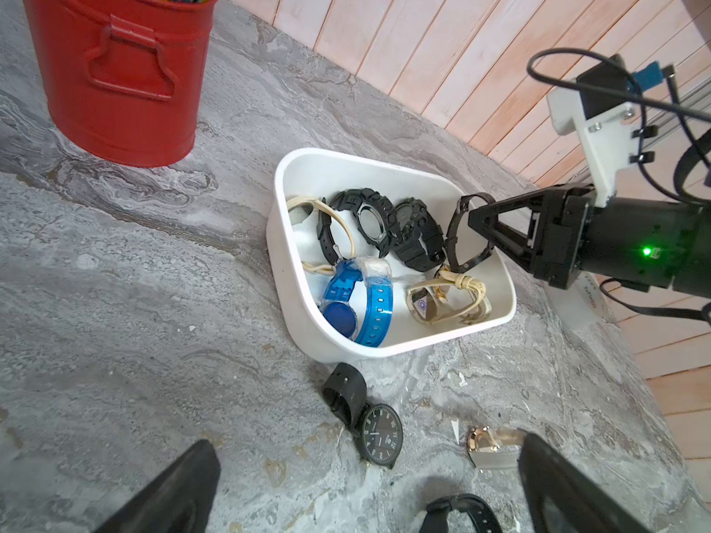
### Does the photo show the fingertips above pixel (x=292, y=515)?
Yes.

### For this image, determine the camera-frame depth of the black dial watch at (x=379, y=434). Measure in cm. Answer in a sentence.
From the lens, the black dial watch at (x=379, y=434) is about 23.0 centimetres away.

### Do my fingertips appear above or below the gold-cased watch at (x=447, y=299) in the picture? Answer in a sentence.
The fingertips appear below the gold-cased watch at (x=447, y=299) in the picture.

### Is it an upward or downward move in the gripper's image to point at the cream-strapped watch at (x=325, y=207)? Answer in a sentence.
In the wrist camera frame, the gripper points at the cream-strapped watch at (x=325, y=207) by going up.

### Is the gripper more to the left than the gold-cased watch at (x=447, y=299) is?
Yes.

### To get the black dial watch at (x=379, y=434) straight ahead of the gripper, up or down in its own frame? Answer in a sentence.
To aim directly at the black dial watch at (x=379, y=434), the end effector must shift, in its own frame, down.

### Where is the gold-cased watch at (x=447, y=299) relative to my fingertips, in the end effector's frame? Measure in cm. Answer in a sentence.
Using the gripper's own axes, the move from the fingertips to the gold-cased watch at (x=447, y=299) is 8.1 centimetres right, 7.5 centimetres down and 20.9 centimetres forward.

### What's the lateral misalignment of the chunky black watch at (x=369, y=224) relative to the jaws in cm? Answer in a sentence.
Seen from the wrist camera, the chunky black watch at (x=369, y=224) is offset from the fingertips by 0.1 centimetres right.

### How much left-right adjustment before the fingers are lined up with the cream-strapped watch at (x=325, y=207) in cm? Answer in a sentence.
In the left-right direction, the cream-strapped watch at (x=325, y=207) is displaced from the claw by 3.6 centimetres left.

